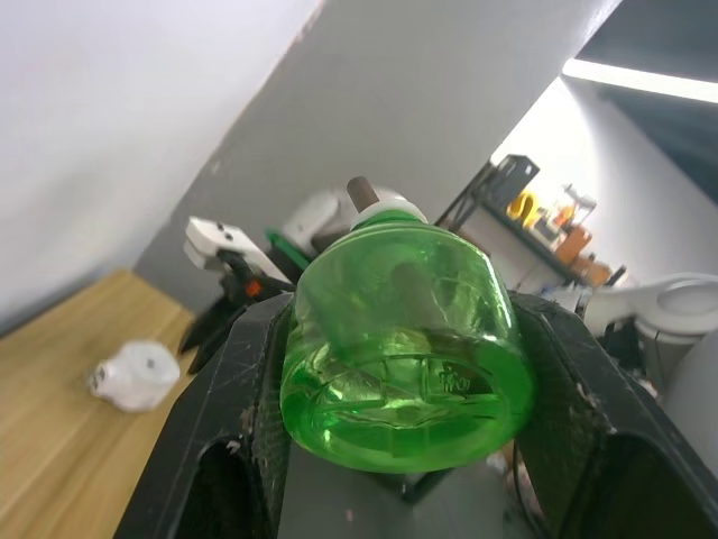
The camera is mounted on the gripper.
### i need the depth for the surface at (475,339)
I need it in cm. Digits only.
6.8

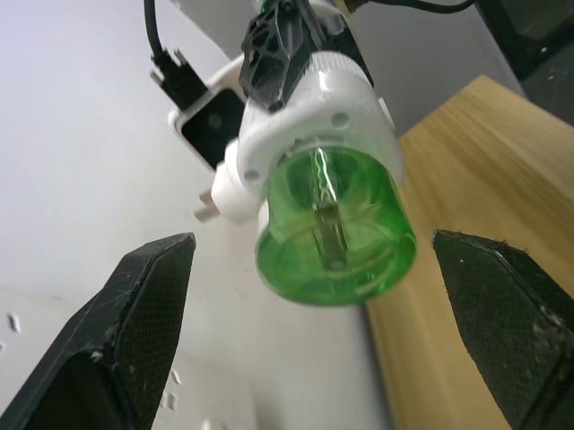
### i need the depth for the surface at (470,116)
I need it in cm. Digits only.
44.1

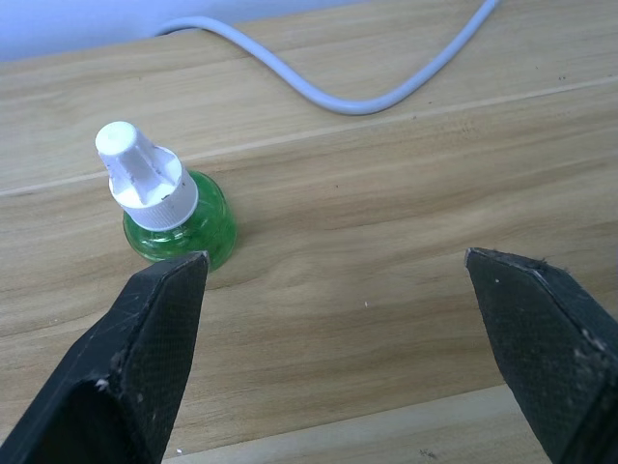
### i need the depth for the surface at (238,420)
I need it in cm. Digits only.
14.7

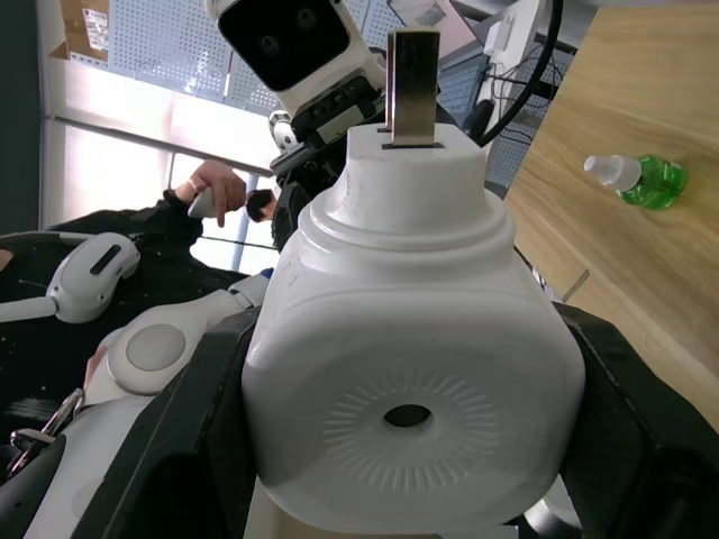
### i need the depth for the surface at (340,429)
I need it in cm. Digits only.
7.3

